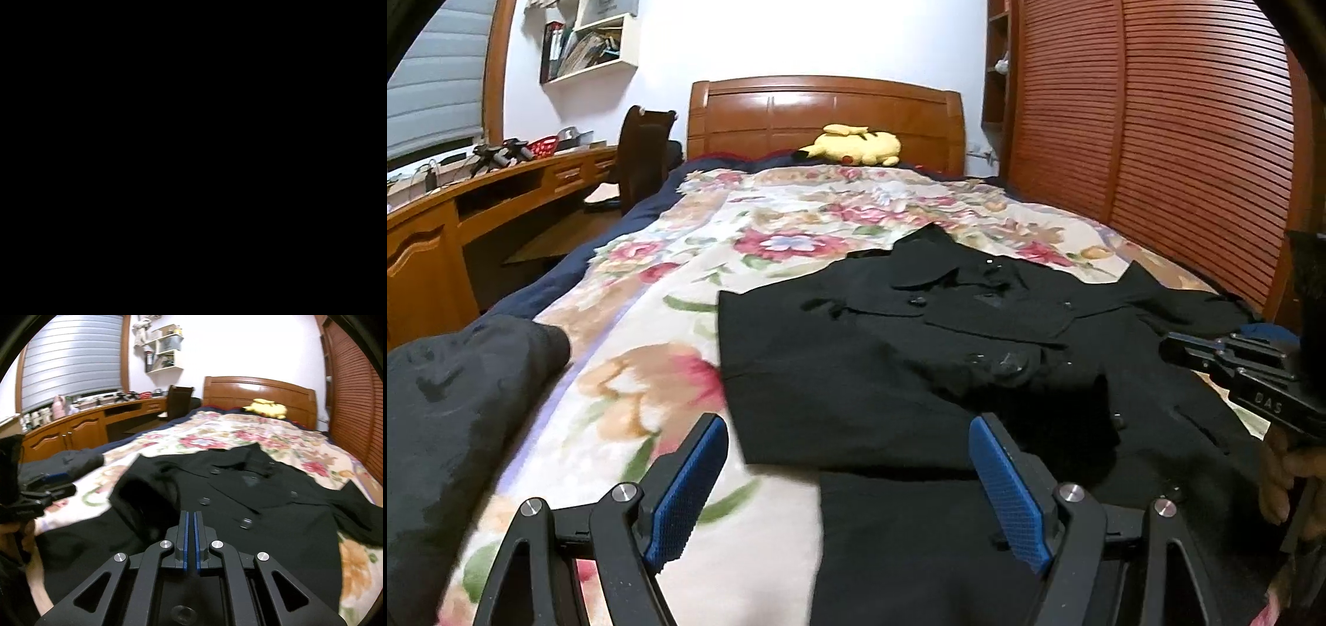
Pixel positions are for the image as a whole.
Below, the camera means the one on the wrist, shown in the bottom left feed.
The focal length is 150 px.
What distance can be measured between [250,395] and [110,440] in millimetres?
1617

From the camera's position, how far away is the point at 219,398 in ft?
5.533

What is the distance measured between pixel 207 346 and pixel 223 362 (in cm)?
33.9

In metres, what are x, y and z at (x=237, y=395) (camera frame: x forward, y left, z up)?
(1.594, -0.548, 0.974)

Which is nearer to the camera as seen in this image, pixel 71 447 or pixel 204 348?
pixel 71 447

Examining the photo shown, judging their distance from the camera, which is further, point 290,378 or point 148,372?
point 148,372

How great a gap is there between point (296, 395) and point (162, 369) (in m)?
1.729

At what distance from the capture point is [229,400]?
1.645 meters

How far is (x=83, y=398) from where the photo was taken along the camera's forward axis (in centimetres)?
116.6

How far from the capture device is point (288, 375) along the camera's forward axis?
1.239 m

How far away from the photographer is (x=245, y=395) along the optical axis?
1.553 meters

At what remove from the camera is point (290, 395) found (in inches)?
51.47

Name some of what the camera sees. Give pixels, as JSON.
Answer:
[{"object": "coat", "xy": [263, 506]}]

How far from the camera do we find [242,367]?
4.732ft

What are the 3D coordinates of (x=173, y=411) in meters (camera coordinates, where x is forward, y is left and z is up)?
(1.335, 0.168, 0.608)

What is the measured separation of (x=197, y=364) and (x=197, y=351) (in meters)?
0.211

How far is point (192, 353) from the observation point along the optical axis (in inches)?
62.17

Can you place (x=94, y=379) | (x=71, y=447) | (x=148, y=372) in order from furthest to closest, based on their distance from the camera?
(x=148, y=372)
(x=94, y=379)
(x=71, y=447)
